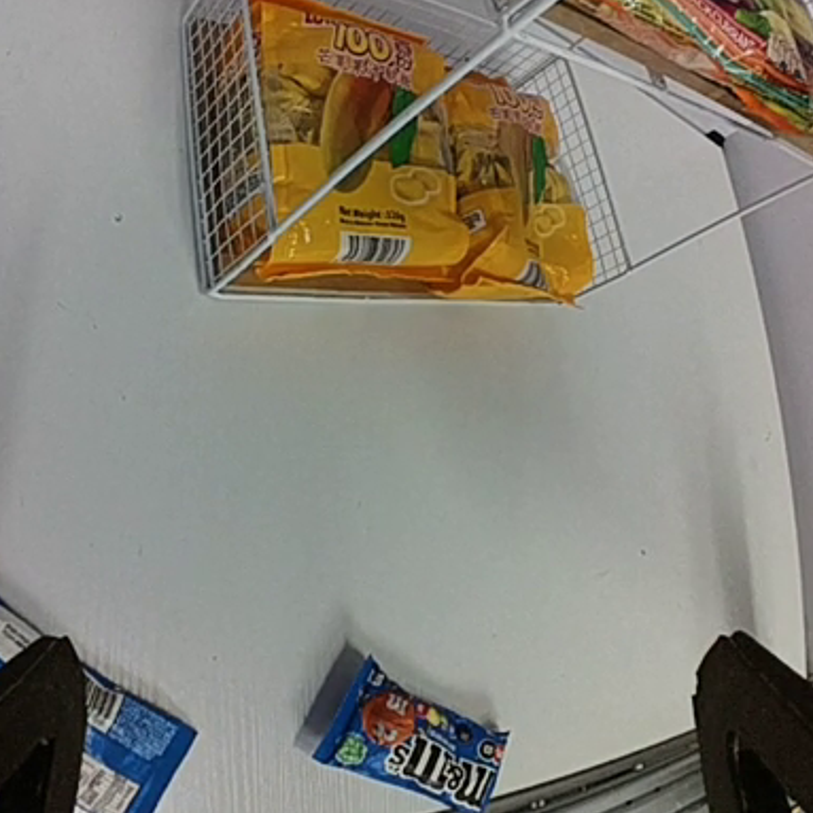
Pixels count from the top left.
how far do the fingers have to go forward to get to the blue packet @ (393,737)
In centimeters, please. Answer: About 15.4 cm.
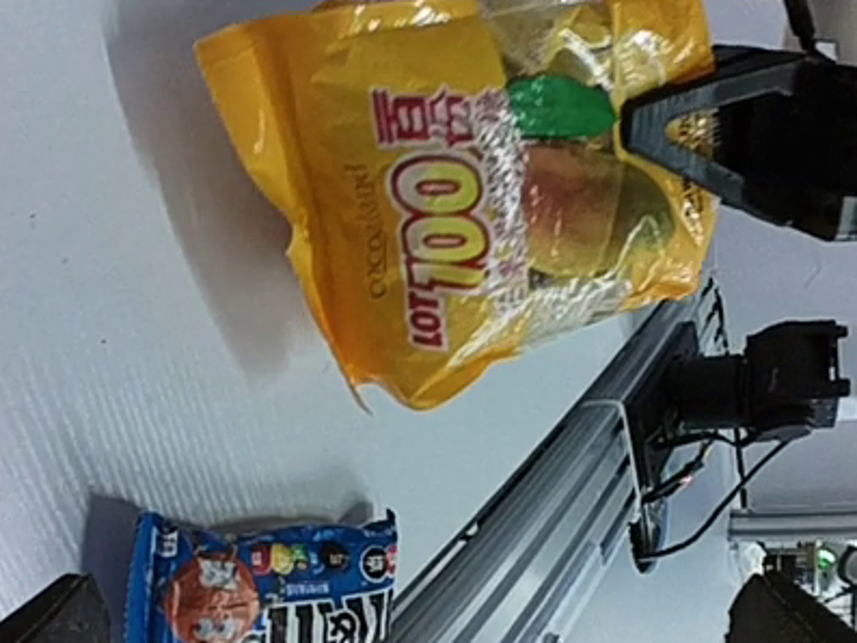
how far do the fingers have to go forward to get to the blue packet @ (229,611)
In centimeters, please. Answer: About 7.1 cm.
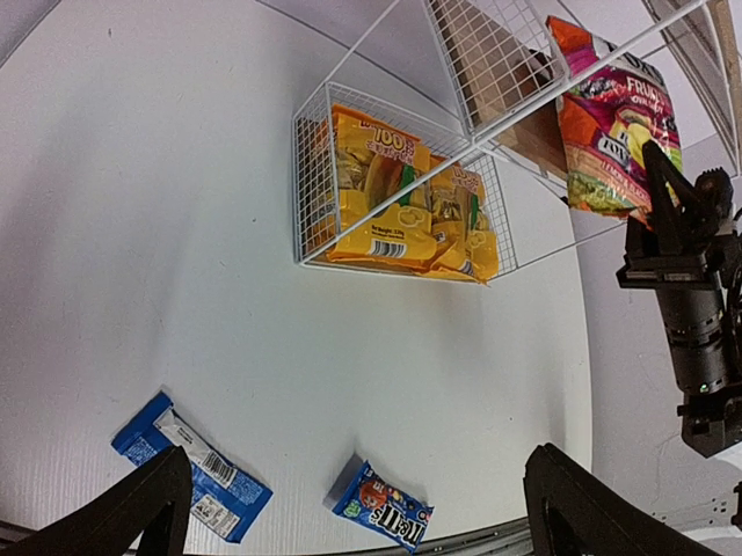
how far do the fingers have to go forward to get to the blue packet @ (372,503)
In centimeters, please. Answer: About 15.8 cm.
